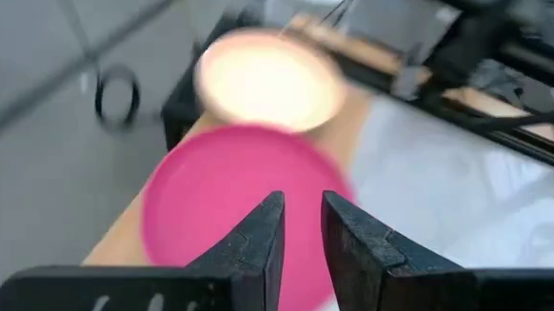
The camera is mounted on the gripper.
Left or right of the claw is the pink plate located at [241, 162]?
Left

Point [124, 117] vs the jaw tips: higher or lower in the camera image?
Higher

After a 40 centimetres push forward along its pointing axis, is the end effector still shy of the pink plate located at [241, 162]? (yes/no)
No

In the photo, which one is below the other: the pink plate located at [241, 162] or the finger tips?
The finger tips

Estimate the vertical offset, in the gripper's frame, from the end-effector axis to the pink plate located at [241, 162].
Down by 5.4 centimetres

